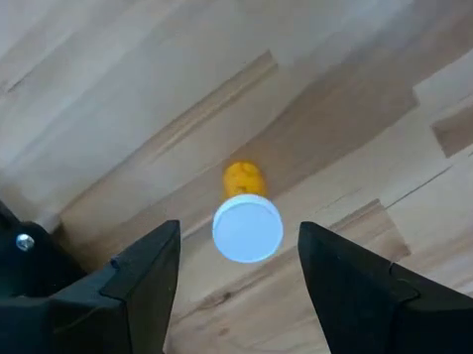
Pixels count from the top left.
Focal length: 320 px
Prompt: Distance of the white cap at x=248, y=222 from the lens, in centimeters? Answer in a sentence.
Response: Relative to the camera, the white cap at x=248, y=222 sits at a depth of 11.5cm.

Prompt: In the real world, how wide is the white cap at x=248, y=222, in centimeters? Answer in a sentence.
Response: To grasp the white cap at x=248, y=222, the gripper must open about 2.5cm.

